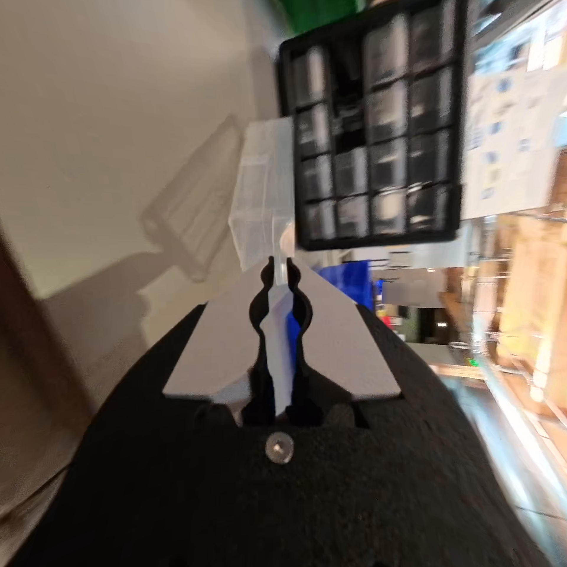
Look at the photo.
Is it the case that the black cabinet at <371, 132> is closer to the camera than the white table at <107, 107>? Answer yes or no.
No
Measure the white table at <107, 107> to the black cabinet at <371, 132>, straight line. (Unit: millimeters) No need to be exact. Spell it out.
Two hundred ninety-two millimetres
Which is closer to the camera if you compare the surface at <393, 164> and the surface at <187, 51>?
The surface at <187, 51>
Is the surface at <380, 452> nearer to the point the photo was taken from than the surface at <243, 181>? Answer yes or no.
Yes
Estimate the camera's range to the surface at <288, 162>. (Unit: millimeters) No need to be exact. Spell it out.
One hundred ninety-nine millimetres
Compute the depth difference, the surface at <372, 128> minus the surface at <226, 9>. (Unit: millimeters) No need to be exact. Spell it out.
Ninety-three millimetres
